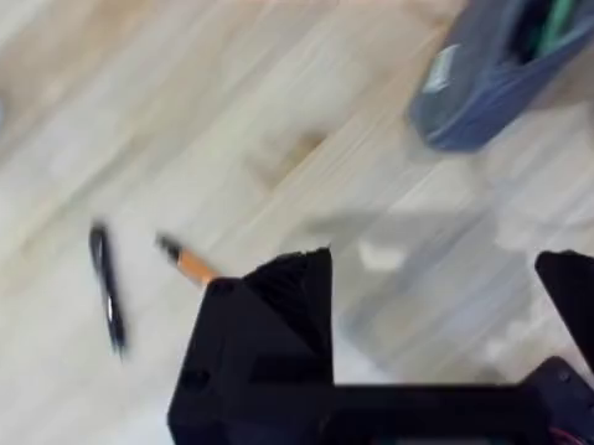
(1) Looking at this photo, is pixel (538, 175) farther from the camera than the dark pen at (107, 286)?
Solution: nope
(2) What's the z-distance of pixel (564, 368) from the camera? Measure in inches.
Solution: 15 inches
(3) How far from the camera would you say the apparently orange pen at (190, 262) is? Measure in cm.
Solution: 45 centimeters
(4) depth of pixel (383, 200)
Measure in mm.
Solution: 421 millimeters
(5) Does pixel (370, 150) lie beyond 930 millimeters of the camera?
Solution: nope
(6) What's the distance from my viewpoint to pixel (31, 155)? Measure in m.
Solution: 0.49 meters
